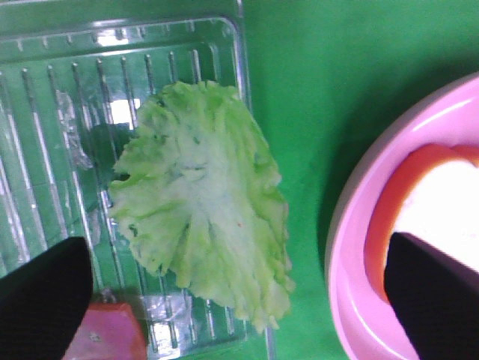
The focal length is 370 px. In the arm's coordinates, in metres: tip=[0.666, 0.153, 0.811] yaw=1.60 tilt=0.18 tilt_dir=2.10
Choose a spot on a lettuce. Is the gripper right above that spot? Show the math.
Lettuce: pixel (200, 208)
Going straight down, the gripper lands at: (218, 203)
Offset right in the image ≈ -0.007 m
Offset up in the image ≈ -0.007 m
Image right, in the arm's axes = (cos(yaw), sin(yaw)) = (cos(1.60), sin(1.60)) = (-0.029, 1.000)
Image up, in the arm's axes = (-sin(yaw), cos(yaw)) = (-1.000, -0.029)
Move = offset right × image right + offset up × image up = -0.007 × (-0.029, 1.000) + (-0.007) × (-1.000, -0.029) = (0.007, -0.007) m
New position = tip + move = (0.666, 0.153) + (0.007, -0.007) = (0.673, 0.146) m
Distance to move = √(0.007² + (-0.007)²) = 0.010 m
Lined up (within 0.02 m)? 0.010 < 0.02, so yes
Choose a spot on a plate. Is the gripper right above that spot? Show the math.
Plate: pixel (444, 119)
Going straight down, the gripper lands at: (218, 203)
Offset right in the image ≈ 0.121 m
Offset up in the image ≈ 0.035 m
Image right, in the arm's axes = (cos(yaw), sin(yaw)) = (cos(1.60), sin(1.60)) = (-0.029, 1.000)
Image up, in the arm's axes = (-sin(yaw), cos(yaw)) = (-1.000, -0.029)
Move = offset right × image right + offset up × image up = 0.121 × (-0.029, 1.000) + 0.035 × (-1.000, -0.029) = (-0.039, 0.120) m
New position = tip + move = (0.666, 0.153) + (-0.039, 0.120) = (0.627, 0.273) m
Distance to move = √((-0.039)² + 0.120²) = 0.126 m
Lined up (within 0.02 m)? 0.126 ≥ 0.02, so no
